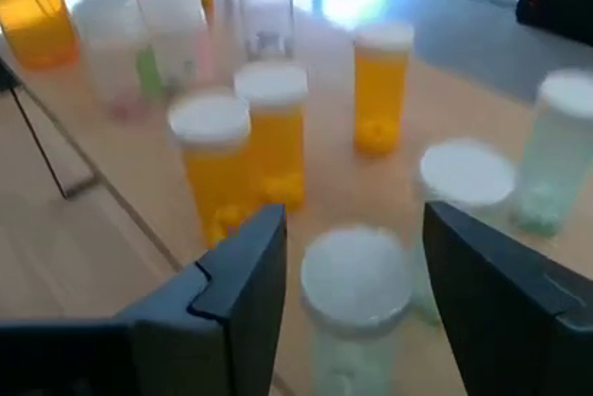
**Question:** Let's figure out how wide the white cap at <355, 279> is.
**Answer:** 0.9 inches

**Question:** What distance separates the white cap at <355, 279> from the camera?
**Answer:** 4.0 inches

